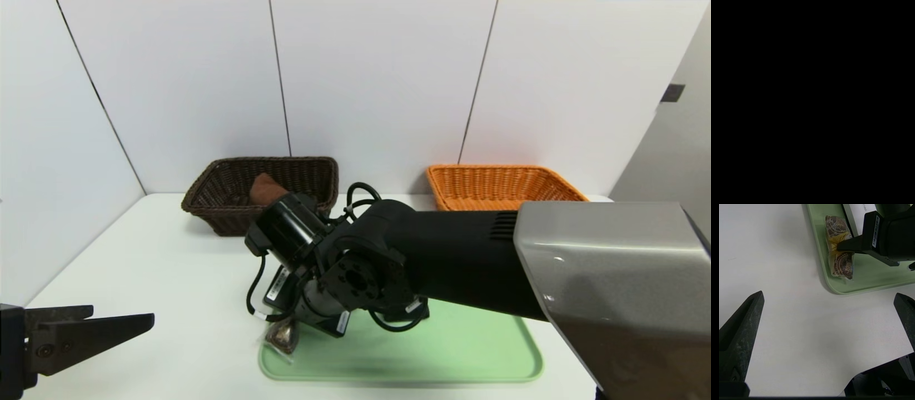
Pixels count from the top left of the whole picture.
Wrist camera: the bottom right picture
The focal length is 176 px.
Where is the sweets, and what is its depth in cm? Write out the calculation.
Position in the image: (843, 262)
Edges: (837, 216), (843, 278)
Apparent size = sqrt((843 - 837)^2 + (278 - 216)^2) = 62 px
True size ≈ 11.5 cm
Distance from the camera = focal length * true size / apparent size = 176 * 11.5 / 62 = 32.6 cm
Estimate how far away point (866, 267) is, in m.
0.35
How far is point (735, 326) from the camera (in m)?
0.09
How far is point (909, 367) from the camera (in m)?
0.46
